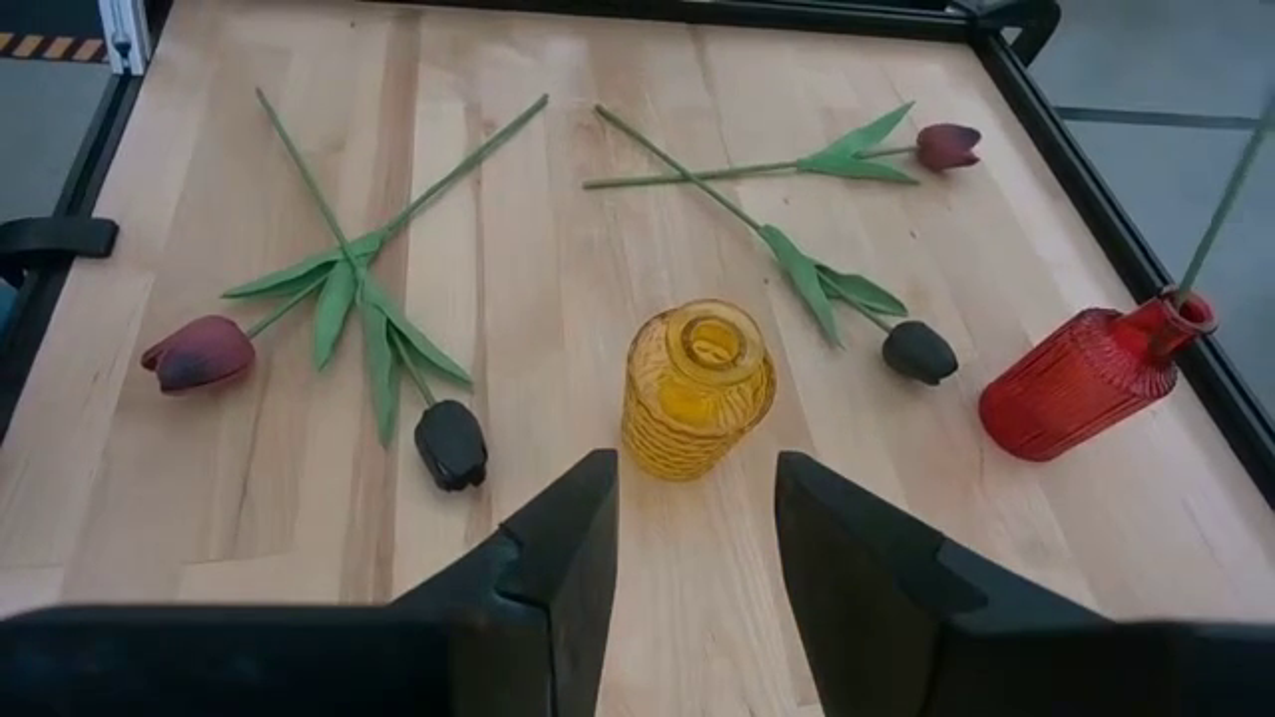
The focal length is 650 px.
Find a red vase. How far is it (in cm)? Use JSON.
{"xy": [1096, 371], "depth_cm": 34.5}
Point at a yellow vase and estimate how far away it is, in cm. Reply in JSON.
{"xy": [702, 369], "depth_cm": 28.5}
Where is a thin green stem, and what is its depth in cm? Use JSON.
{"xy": [622, 126], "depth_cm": 50.2}
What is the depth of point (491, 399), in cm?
36.5
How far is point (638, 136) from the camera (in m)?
0.498
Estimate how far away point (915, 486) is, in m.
0.380
